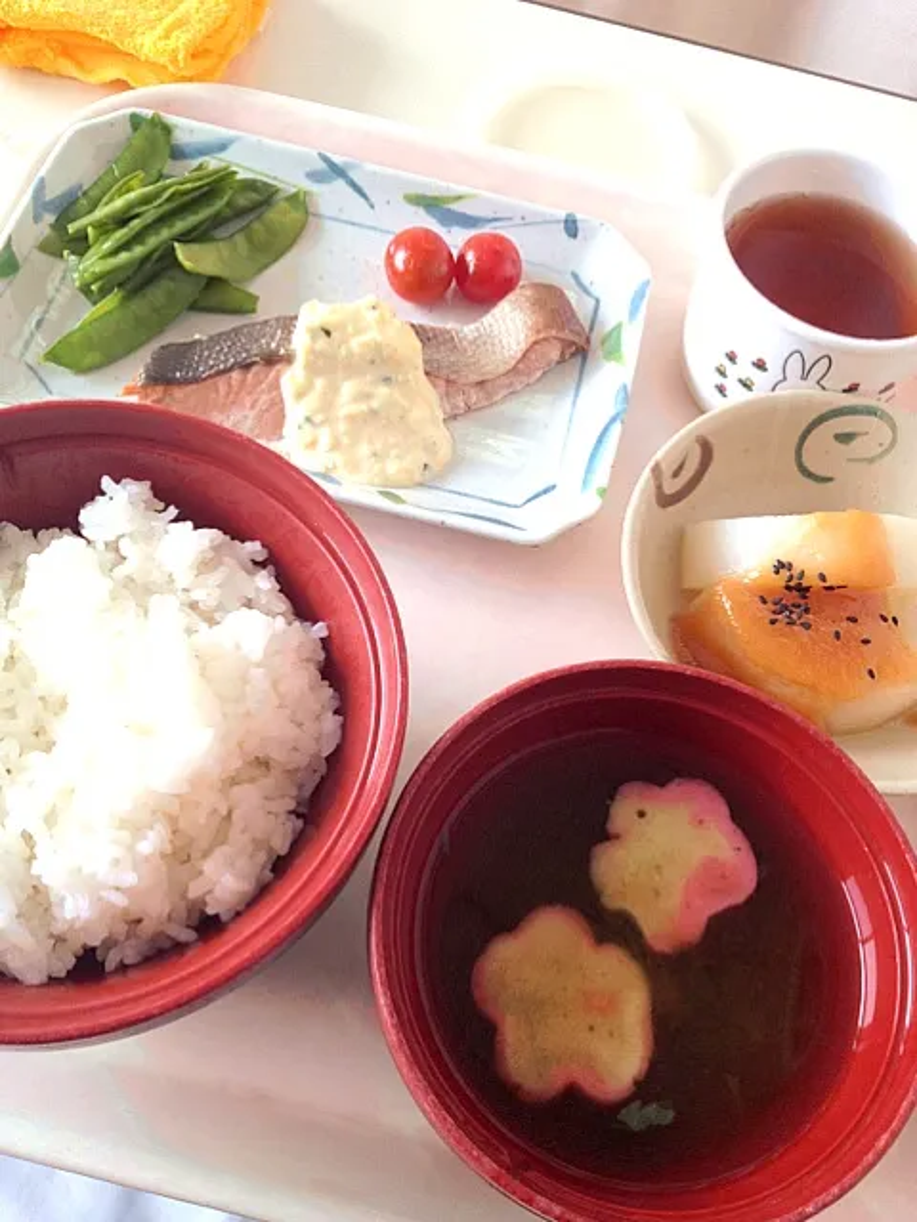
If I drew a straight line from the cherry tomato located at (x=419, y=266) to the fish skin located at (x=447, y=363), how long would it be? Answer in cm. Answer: Approximately 3.0cm.
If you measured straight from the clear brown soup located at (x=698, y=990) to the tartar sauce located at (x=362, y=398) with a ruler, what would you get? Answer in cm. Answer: Approximately 17.7cm.
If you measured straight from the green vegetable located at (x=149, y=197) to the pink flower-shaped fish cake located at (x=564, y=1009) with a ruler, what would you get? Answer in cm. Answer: Approximately 25.0cm.
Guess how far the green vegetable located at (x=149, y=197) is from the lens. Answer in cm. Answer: Approximately 49.6cm.
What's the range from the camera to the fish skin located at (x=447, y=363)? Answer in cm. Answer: Approximately 48.8cm.
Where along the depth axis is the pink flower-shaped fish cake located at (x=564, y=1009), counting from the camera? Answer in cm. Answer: Approximately 37.7cm.
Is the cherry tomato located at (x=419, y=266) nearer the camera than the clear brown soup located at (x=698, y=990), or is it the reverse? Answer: The clear brown soup.
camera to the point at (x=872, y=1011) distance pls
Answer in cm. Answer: Approximately 37.2cm.
